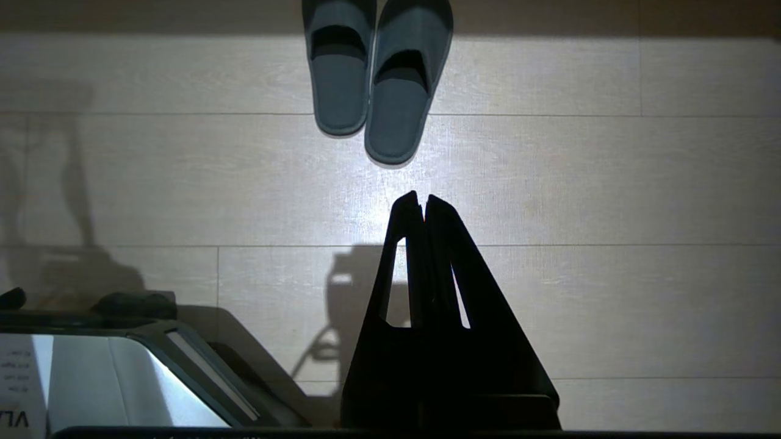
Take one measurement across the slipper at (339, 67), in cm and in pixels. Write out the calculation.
Actual size ≈ 8.7 cm
Edges: (310, 67), (369, 67)
Size in pixels = 369 - 310 = 59 px
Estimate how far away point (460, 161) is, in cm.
58.4
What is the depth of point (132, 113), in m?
0.578
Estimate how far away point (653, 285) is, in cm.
58.0
